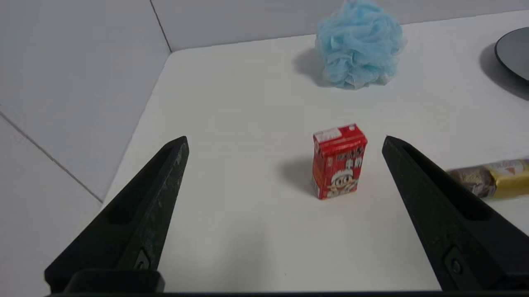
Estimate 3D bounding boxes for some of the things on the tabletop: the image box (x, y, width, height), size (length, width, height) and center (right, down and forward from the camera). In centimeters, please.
small red box: [312, 124, 55, 76]; [5.0, 3.3, 8.8]; [7.9, 2.2, 29.6] cm

